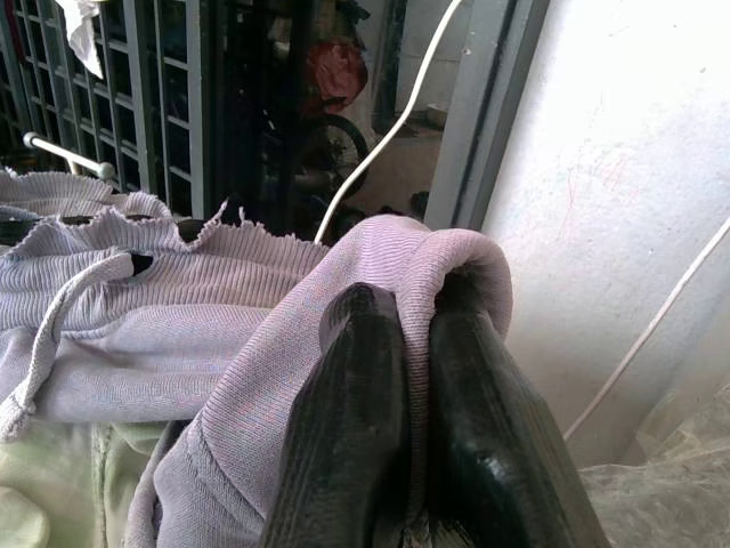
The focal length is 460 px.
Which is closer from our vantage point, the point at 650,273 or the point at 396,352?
the point at 396,352

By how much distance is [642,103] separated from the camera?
1.808 feet

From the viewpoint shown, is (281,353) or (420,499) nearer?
(420,499)

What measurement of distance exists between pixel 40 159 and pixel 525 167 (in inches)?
52.96

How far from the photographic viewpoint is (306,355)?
0.098 m

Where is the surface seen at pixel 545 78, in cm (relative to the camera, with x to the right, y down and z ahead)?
(22.4, -24.7, 60.2)

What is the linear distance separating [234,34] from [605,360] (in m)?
0.974

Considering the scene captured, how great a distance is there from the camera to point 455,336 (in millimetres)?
70

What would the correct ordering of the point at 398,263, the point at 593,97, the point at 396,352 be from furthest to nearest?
the point at 593,97, the point at 398,263, the point at 396,352

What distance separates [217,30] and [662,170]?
0.849m

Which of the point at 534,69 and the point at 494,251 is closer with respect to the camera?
the point at 494,251

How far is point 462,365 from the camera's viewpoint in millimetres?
64

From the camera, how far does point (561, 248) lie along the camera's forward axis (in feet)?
2.183

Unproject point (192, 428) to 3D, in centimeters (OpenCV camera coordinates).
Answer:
(-3.7, 3.3, 9.6)

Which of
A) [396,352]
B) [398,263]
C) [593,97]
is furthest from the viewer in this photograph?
[593,97]

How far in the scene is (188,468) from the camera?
0.313 feet

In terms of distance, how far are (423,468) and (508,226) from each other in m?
0.671

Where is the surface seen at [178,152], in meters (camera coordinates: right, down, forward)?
(-0.449, -0.274, 1.079)

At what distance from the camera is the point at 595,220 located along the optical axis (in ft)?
2.055

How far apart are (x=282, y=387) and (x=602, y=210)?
62.2cm

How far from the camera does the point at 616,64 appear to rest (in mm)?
554

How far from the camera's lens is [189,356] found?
131 millimetres
